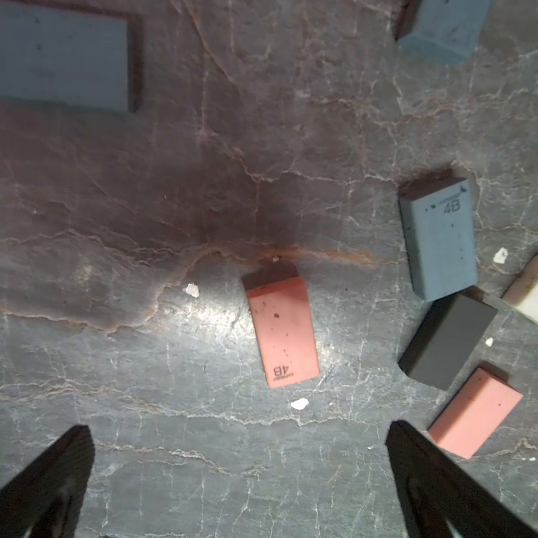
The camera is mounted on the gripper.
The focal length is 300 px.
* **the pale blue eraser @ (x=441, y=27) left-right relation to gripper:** right
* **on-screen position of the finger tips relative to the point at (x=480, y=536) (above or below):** above
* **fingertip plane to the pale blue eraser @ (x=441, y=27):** 0.062 m
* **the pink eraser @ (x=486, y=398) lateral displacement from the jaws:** right 0.127 m
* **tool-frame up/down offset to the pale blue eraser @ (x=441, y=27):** up 0.110 m
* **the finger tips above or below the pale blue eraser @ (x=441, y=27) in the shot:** below
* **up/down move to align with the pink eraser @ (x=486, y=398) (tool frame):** down 0.038 m
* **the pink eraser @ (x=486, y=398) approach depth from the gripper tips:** 0.047 m
